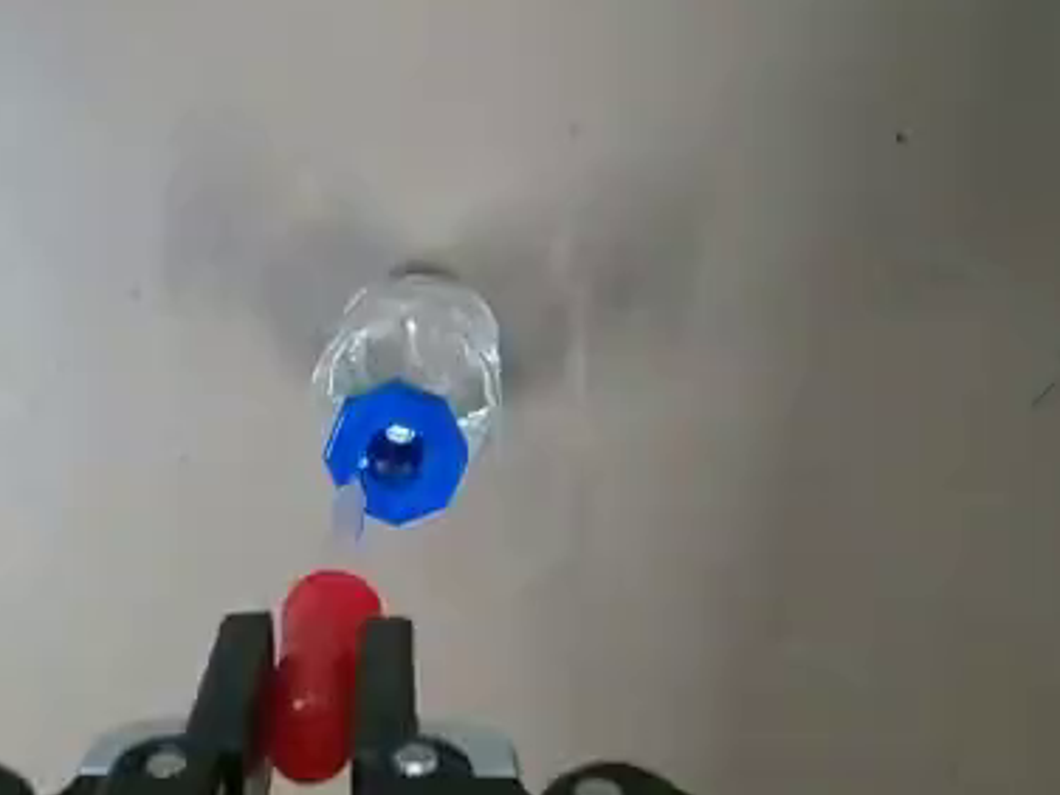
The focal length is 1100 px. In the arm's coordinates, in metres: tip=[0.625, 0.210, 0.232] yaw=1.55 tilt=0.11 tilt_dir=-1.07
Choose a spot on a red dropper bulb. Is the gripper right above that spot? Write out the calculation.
Red dropper bulb: pixel (319, 661)
Going straight down, the gripper lands at: (321, 669)
Error right in the image ≈ 0.002 m
Error up in the image ≈ 0.007 m
Image right, in the arm's axes = (cos(yaw), sin(yaw)) = (cos(1.55), sin(1.55)) = (0.021, 1.000)
Image up, in the arm's axes = (-sin(yaw), cos(yaw)) = (-1.000, 0.021)
Move = error right × image right + error up × image up = 0.002 × (0.021, 1.000) + 0.007 × (-1.000, 0.021) = (-0.007, 0.002) m
Target = tip + move = (0.625, 0.210) + (-0.007, 0.002) = (0.618, 0.212) m
Distance to move = √((-0.007)² + 0.002²) = 0.007 m
Lined up (within 0.02 m)? 0.007 < 0.02, so yes
